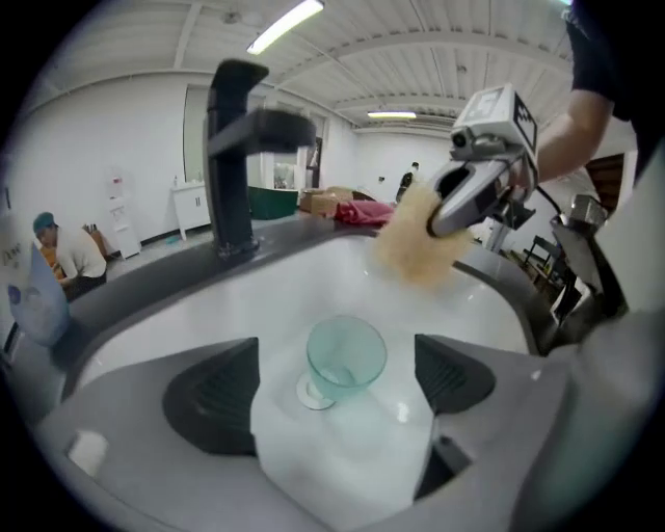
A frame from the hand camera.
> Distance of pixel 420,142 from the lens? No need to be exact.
approx. 3.31 m
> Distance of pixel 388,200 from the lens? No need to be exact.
approx. 4.44 m
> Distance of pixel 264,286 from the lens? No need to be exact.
approx. 0.18 m
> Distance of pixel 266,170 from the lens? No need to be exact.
approx. 2.92 m
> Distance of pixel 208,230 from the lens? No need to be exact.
approx. 2.13 m
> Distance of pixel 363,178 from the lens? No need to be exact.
approx. 4.66 m
